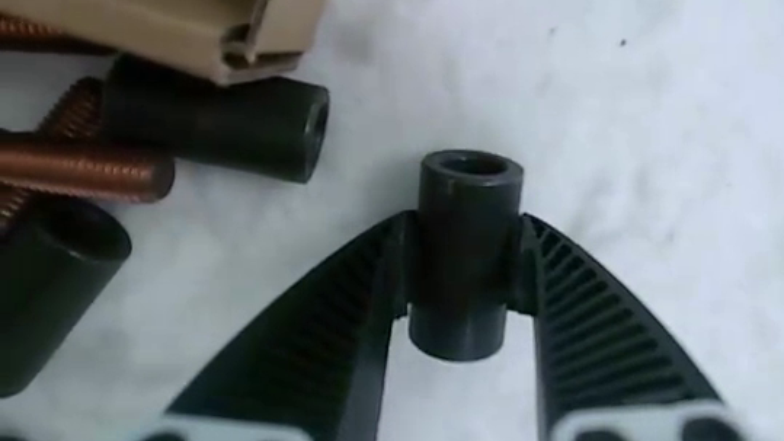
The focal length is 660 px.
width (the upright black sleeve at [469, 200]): 17 millimetres.
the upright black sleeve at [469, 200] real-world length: 38 millimetres.
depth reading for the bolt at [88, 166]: 107 millimetres.
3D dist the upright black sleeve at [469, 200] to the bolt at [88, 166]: 62 millimetres.
